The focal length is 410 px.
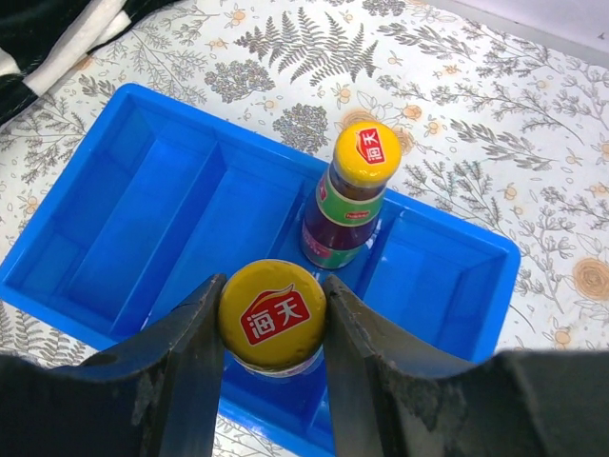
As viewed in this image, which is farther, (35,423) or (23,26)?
(23,26)

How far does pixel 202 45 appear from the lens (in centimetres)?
45.2

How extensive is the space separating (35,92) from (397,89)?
377mm

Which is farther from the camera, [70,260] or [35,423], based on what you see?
[70,260]

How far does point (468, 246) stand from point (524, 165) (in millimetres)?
156

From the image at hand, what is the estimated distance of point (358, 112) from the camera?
43.6 centimetres

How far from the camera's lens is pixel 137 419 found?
5.3cm

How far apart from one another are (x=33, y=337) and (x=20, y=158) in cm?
18.5

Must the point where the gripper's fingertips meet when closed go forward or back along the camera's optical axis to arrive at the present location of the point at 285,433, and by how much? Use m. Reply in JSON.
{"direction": "forward", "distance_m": 0.117}

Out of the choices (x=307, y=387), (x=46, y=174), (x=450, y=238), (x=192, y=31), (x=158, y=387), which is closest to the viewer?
(x=158, y=387)

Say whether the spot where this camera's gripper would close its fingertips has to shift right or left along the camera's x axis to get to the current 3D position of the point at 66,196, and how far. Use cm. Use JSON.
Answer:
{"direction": "left", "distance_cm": 17.7}

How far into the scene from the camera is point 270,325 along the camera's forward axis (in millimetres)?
117

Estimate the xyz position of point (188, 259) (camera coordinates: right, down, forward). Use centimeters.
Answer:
(-10.8, 2.9, 37.7)

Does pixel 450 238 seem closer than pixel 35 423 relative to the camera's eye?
No

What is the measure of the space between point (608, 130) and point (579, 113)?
32 millimetres

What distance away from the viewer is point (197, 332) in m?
0.091

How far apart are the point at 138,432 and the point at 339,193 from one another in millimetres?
187

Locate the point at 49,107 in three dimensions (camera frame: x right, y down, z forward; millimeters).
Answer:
(-274, -130, 421)

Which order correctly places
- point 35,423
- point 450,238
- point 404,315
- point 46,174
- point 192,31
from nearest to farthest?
point 35,423 → point 450,238 → point 404,315 → point 46,174 → point 192,31

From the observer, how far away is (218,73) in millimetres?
442

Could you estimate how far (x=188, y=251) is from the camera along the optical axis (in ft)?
1.241

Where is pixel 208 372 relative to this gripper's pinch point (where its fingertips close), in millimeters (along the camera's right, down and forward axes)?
(-13, 17, -46)

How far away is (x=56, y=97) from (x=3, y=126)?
6.1cm

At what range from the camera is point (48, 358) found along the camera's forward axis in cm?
35.0

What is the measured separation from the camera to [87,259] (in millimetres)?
371

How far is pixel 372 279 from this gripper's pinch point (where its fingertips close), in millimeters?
244

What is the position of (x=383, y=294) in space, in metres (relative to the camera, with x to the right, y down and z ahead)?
(0.071, 0.060, 0.378)
